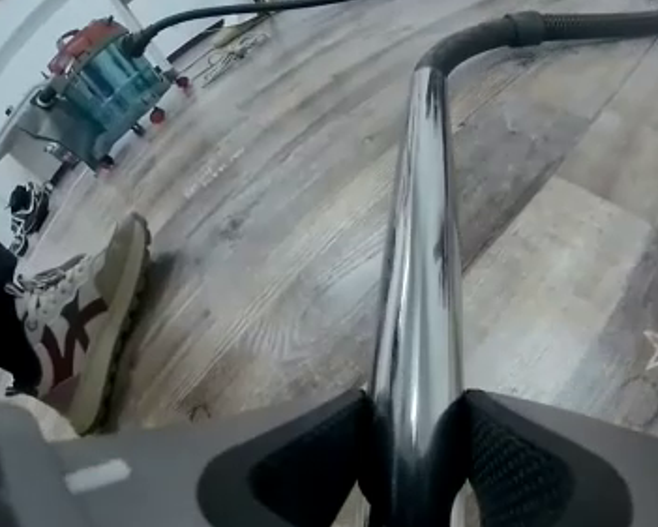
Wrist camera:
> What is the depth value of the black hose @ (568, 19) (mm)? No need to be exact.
218
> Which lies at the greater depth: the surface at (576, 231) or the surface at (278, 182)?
surface at (278, 182)
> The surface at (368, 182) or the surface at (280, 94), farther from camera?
surface at (280, 94)
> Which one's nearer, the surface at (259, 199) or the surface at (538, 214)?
surface at (538, 214)
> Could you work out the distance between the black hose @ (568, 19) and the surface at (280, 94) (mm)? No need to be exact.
494
